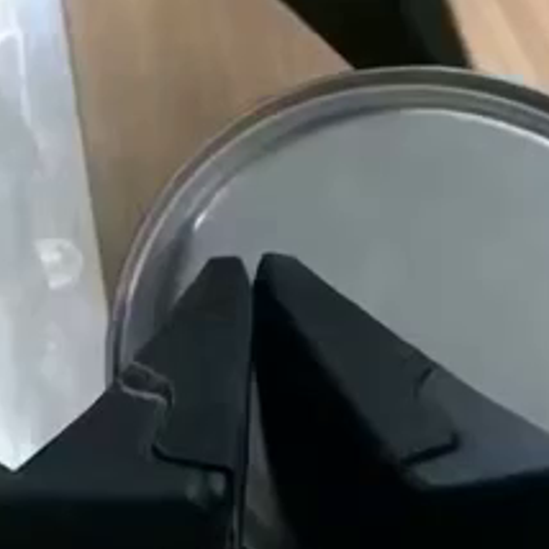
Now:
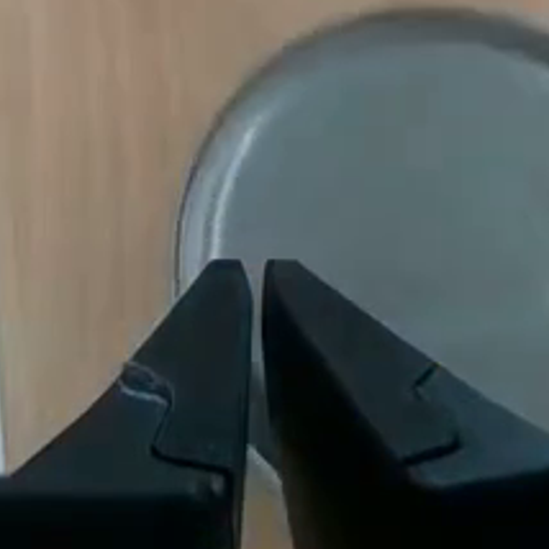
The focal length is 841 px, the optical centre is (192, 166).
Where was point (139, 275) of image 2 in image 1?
[222, 192]
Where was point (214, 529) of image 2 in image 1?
on the gripper
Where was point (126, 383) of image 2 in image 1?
on the gripper
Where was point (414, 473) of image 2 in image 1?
on the gripper
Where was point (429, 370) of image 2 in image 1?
on the gripper
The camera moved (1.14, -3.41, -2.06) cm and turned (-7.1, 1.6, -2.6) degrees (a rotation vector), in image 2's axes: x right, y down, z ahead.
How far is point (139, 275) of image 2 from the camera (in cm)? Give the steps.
Same point in image 1: (222, 192)
Lens distortion: small
With the camera's turn undone = (222, 192) rotated by (7.1, -1.6, 2.6) degrees = (200, 88)
Disparity in y = 88 − 275 = -187 px
Pixels from centre = 88 − 166 = -78 px
Depth = (focal length × move down − pixels from centre × move ahead) / disparity = (841 × (-3.41) − (-78) × (-2.06)) / (-187) = (-2867.81 − 160.68) / (-187) = -3028.49 / (-187) = 16.2 cm
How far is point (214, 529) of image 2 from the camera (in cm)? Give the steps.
Same point in image 1: it moves with the camera, so can't triangulate
Depth by eye ≈ 3.5 cm
